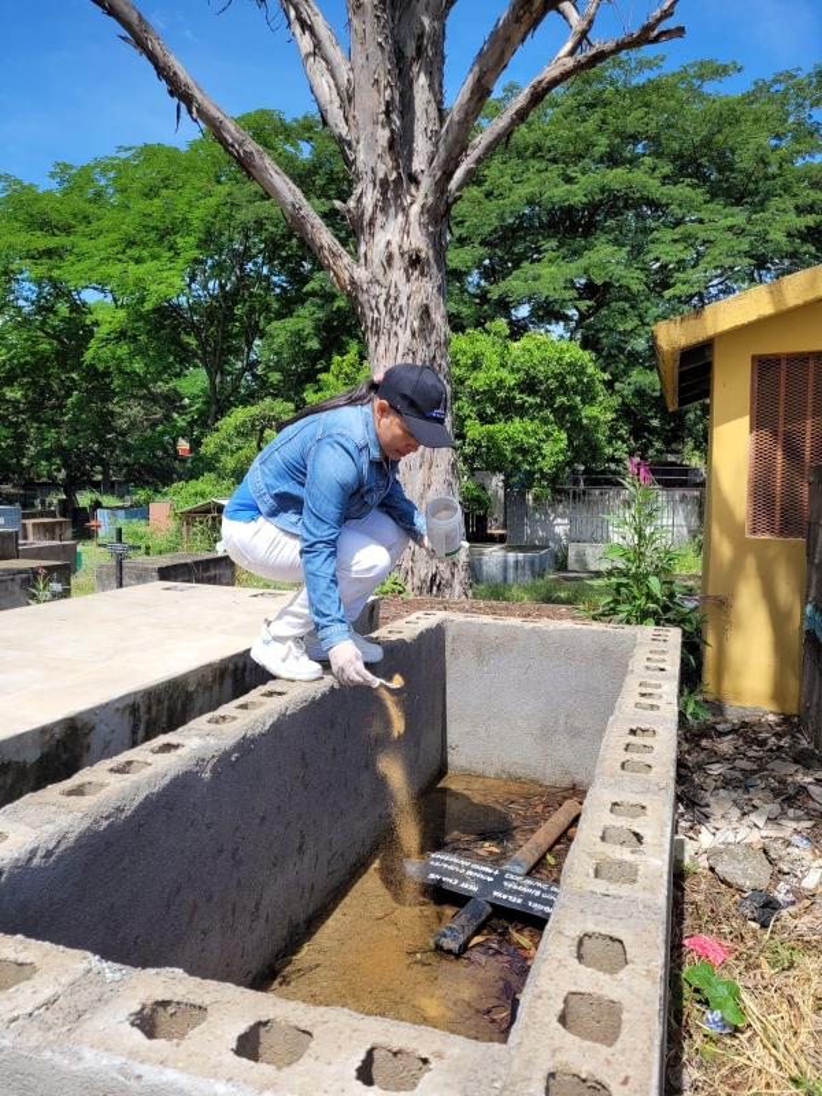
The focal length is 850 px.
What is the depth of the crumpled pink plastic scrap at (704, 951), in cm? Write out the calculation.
Opposite edges: (685, 937), (725, 961)
Real size ~ 18.1 cm
Apparent size = sqrt((725 - 685)**2 + (961 - 937)**2) = 47 px
Distance = focal length * real size / apparent size = 850 * 18.1 / 47 = 327.3 cm
